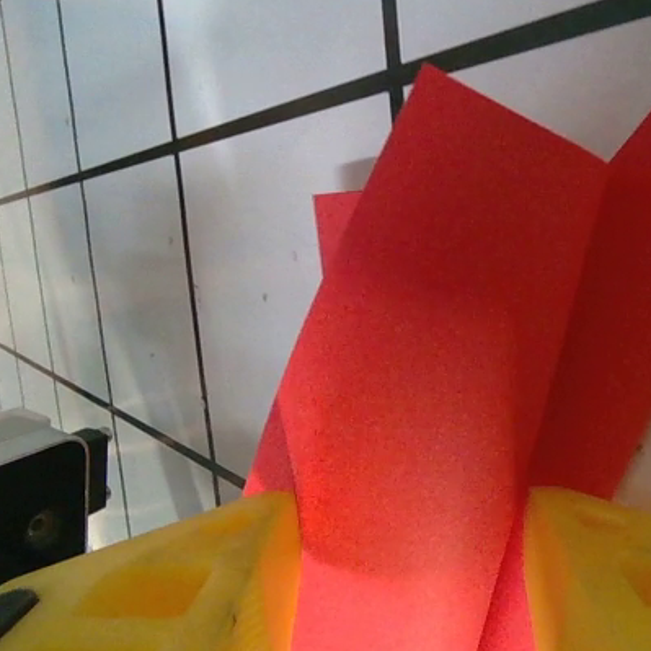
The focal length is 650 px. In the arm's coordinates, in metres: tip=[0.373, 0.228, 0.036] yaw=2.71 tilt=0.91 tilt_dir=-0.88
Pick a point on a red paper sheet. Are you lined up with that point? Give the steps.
Red paper sheet: at (411, 402)
Spot straight below the gripper: (411, 522)
Error right in the picture ≈ 0.000 m
Error up in the picture ≈ 0.017 m
Picture right, in the arm's axes = (cos(yaw), sin(yaw)) = (cos(2.71), sin(2.71)) = (-0.908, 0.418)
Picture up, in the arm's axes = (-sin(yaw), cos(yaw)) = (-0.418, -0.908)
Move = error right × picture right + error up × picture up = 0.000 × (-0.908, 0.418) + 0.017 × (-0.418, -0.908) = (-0.007, -0.015) m
Target = tip + move = (0.373, 0.228) + (-0.007, -0.015) = (0.366, 0.213) m
Length of the move = √((-0.007)² + (-0.015)²) = 0.017 m
Lined up (within 0.02 m)? 0.017 < 0.02, so yes
